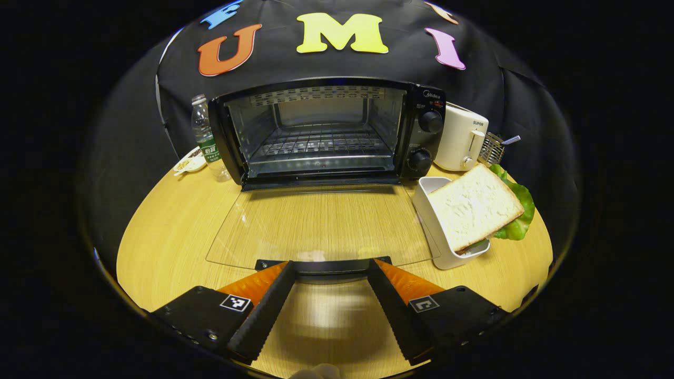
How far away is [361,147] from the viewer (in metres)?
0.308

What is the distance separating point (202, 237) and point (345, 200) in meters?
0.247

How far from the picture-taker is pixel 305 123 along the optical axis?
0.405m

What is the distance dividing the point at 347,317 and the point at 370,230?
0.130 metres

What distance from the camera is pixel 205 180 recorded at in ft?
1.012

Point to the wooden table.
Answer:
[168,231]

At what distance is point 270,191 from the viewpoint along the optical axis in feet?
0.913

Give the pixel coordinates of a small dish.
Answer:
(188,160)

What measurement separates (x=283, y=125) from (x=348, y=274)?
414 mm

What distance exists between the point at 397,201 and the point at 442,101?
18.9 centimetres

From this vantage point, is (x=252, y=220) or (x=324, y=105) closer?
(x=252, y=220)

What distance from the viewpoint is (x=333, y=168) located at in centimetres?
26.8

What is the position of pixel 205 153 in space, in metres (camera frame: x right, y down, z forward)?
(-0.251, -0.088, 0.245)

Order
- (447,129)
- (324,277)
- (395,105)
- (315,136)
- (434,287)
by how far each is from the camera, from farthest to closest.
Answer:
(315,136) → (447,129) → (395,105) → (324,277) → (434,287)

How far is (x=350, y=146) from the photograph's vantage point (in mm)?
316

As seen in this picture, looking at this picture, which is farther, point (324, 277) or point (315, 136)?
point (315, 136)

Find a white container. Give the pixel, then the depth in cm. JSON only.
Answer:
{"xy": [439, 247], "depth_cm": 15.8}

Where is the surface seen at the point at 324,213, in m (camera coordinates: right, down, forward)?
(-0.016, 0.034, 0.240)

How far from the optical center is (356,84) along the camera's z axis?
161mm

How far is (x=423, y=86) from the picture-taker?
0.152 metres
